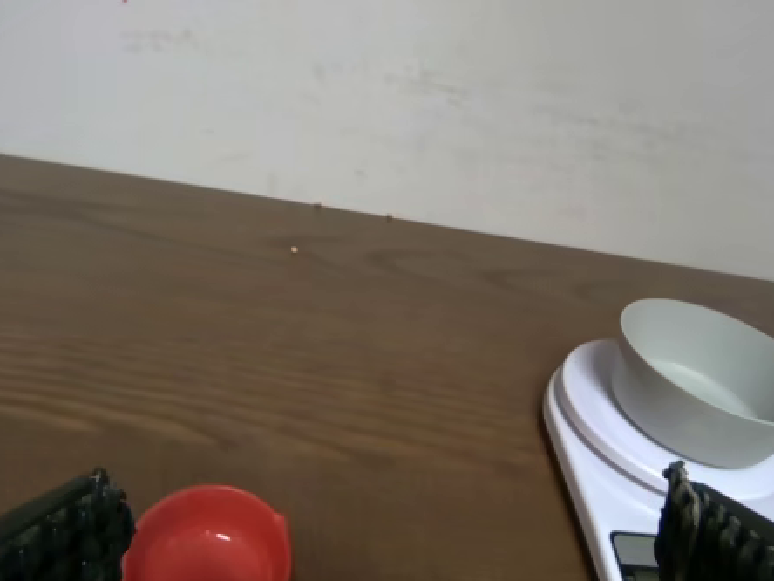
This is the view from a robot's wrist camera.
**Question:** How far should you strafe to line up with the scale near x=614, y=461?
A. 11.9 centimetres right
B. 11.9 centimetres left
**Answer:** A

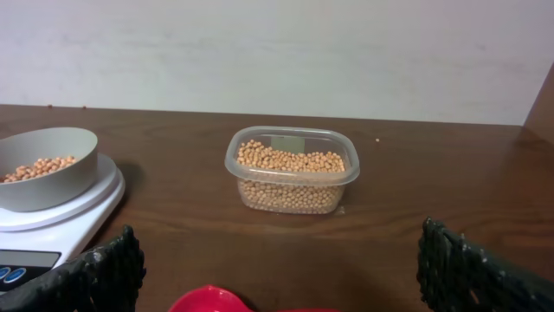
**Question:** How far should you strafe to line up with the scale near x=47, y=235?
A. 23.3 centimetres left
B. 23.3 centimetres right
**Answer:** A

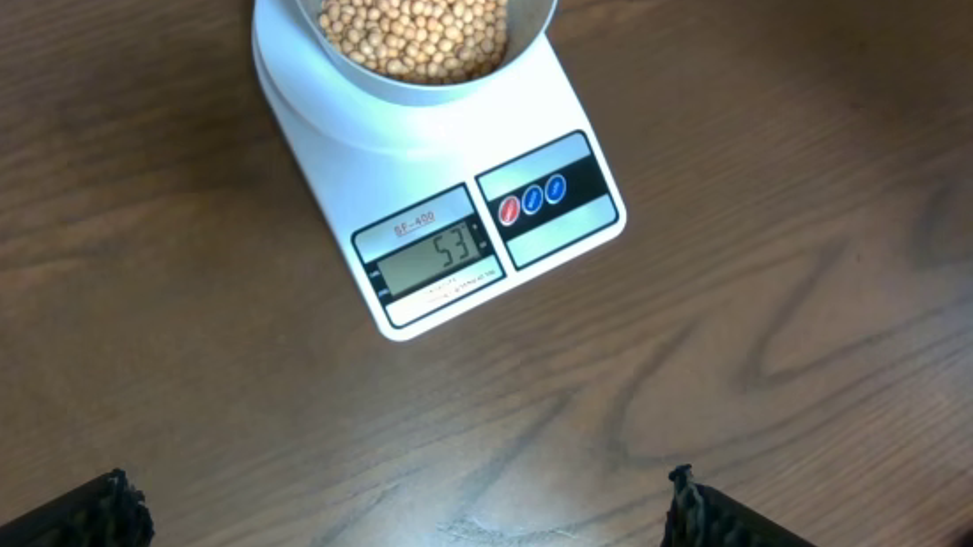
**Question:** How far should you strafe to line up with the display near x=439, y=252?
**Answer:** 1.4 centimetres right

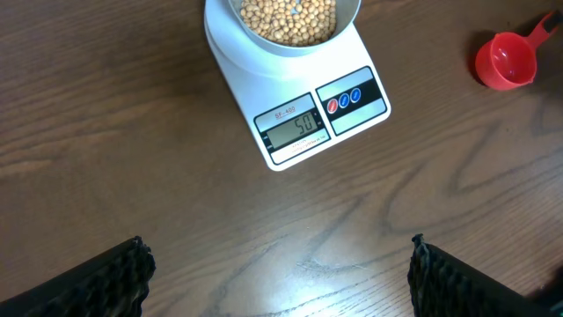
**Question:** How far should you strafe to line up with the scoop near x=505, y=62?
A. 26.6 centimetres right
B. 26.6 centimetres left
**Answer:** A

